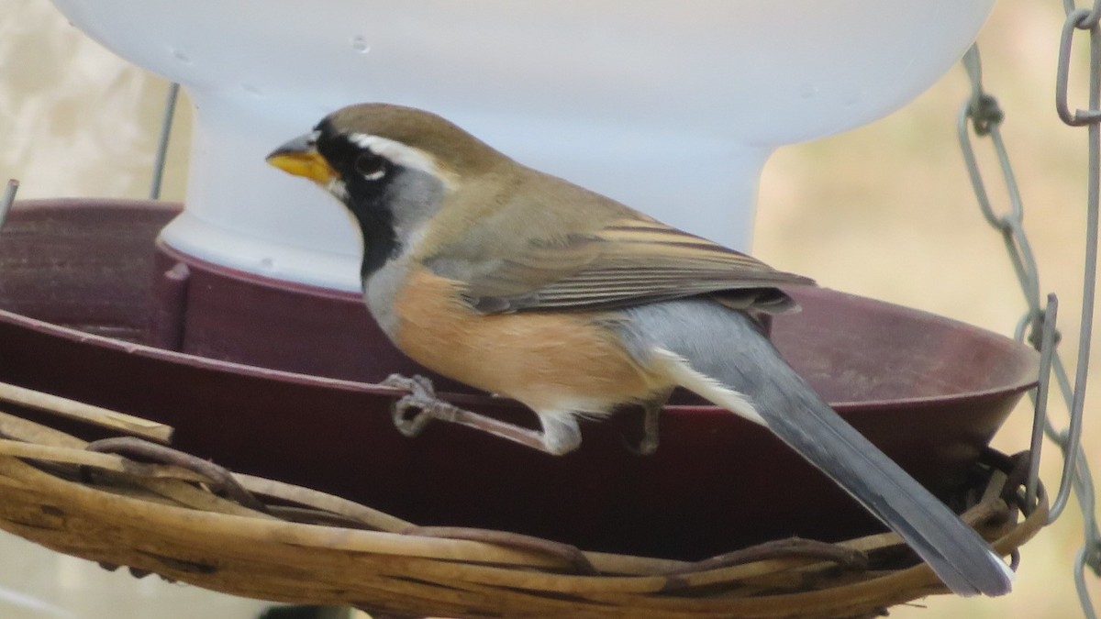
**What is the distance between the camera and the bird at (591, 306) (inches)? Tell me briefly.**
17.3 inches, roughly.

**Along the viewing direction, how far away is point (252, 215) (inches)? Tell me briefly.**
About 19.4 inches.

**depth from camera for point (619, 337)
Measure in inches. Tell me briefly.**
I'd say 17.2 inches.

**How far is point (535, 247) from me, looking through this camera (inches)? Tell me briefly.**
Around 18.2 inches.

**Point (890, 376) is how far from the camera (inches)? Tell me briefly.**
20.8 inches.

